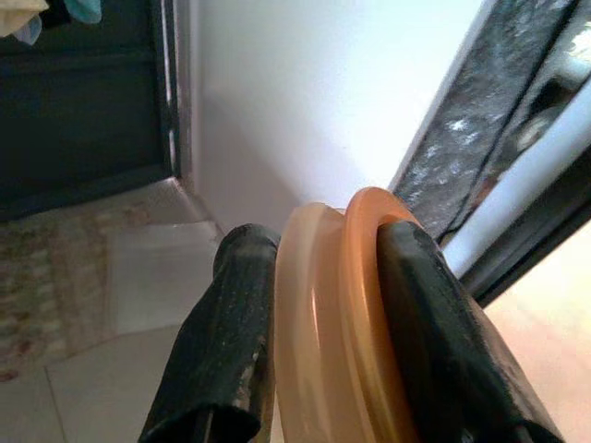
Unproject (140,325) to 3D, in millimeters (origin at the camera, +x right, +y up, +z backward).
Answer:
(-370, -244, -870)

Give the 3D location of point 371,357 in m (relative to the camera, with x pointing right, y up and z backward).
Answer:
(0.012, -0.023, -0.063)

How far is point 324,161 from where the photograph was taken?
58.6 centimetres

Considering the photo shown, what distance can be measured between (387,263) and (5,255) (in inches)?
44.90

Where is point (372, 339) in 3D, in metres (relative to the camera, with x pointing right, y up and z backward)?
(0.013, -0.020, -0.065)

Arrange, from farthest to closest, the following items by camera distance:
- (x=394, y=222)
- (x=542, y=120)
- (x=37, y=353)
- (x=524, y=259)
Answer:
(x=37, y=353), (x=524, y=259), (x=542, y=120), (x=394, y=222)

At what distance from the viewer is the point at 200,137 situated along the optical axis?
984 millimetres

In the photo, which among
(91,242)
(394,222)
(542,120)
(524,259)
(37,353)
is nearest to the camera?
(394,222)

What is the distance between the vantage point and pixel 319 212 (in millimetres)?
96

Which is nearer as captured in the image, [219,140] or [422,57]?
[422,57]

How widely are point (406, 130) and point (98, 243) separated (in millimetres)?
879

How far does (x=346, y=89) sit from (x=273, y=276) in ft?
1.505

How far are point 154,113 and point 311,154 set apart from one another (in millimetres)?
621

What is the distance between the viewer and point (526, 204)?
0.514m

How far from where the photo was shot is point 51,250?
95.6cm

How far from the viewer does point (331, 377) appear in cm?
6.3

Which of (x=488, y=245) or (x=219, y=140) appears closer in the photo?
(x=488, y=245)

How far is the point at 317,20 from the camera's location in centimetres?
49.1

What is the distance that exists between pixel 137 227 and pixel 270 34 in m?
0.689

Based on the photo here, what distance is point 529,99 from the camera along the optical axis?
457mm

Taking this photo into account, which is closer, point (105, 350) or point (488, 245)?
point (488, 245)

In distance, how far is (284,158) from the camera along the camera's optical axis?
2.257 ft
